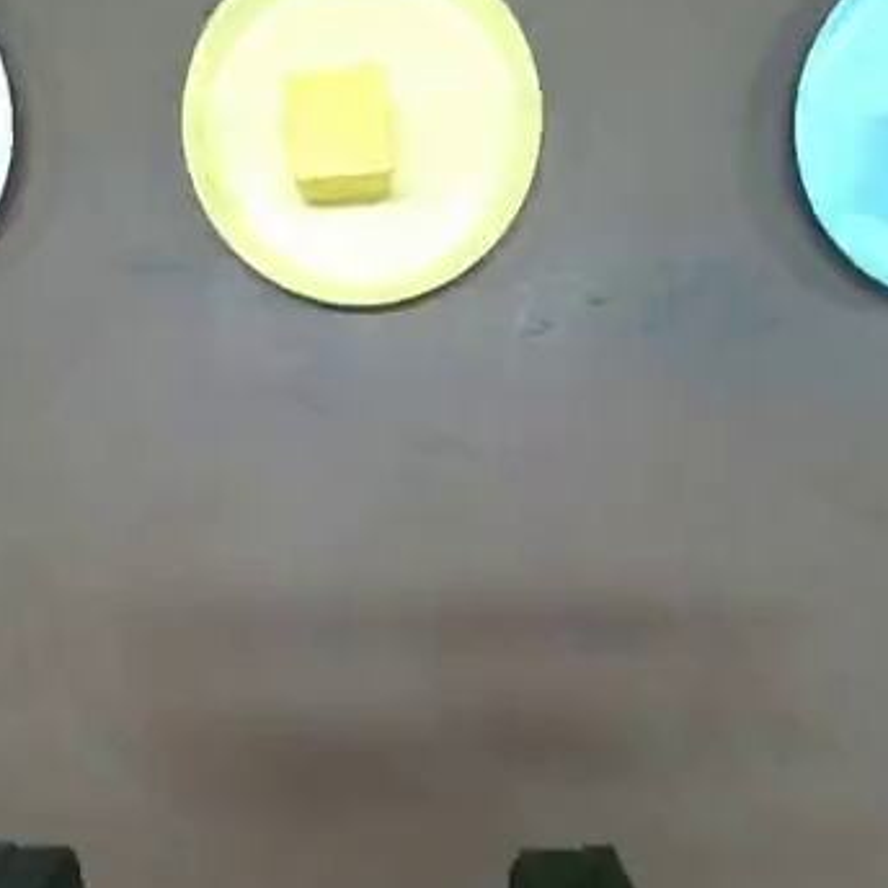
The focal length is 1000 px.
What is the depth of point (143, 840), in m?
0.587
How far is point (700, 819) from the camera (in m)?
0.576
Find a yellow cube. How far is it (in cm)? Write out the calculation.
Location: (339, 117)
Edge pixels: (332, 71), (346, 202)
Span in the image = √((346 - 332)² + (202 - 71)²) = 132 px
Physical span ≈ 6.1 cm
Depth = focal length × physical span / span in the image = 1000 × 6.1 / 132 = 46.2 cm
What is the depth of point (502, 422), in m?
0.547
